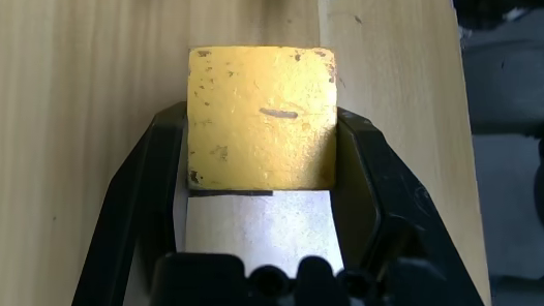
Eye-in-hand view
In reality, the yellow block is 0.040 m wide.
The distance from the camera to the yellow block is 0.110 m.
